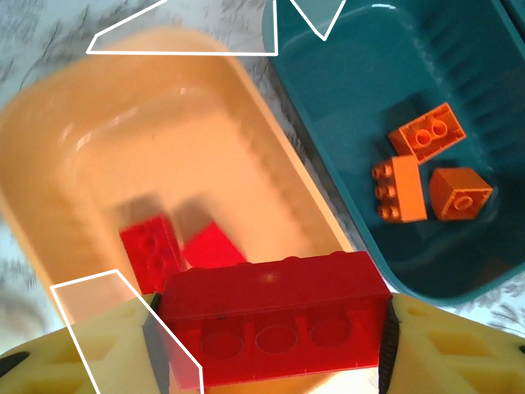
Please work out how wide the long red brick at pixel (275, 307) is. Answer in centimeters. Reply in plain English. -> I'd say 3.1 centimetres.
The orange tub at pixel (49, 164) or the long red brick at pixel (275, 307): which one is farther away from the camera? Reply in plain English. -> The orange tub, it's more distant.
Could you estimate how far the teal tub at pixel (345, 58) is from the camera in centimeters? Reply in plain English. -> About 27.2 centimetres from the camera.
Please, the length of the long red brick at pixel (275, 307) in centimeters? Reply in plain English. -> close to 5.8 centimetres
